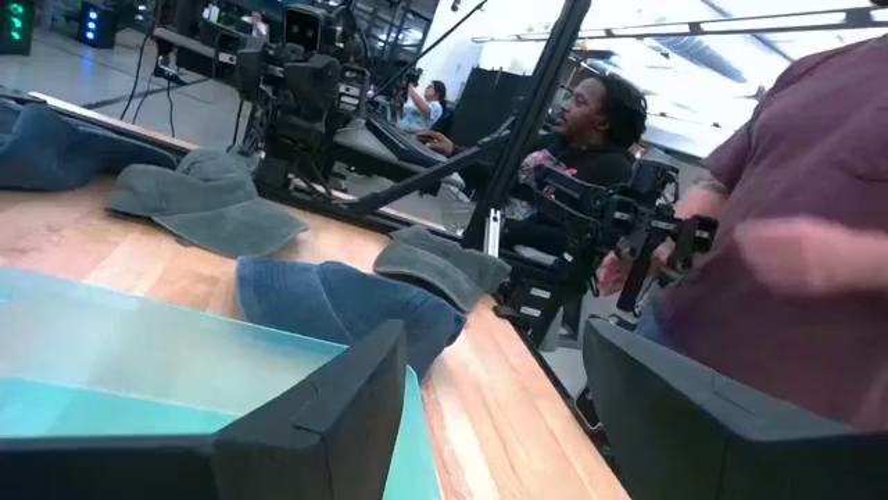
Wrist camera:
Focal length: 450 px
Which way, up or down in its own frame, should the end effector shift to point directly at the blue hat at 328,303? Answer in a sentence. It's down.
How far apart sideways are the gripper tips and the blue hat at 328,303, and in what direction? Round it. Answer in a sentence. My estimate is 0.12 m to the left.
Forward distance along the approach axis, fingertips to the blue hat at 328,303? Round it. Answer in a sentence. I'd say 0.27 m.
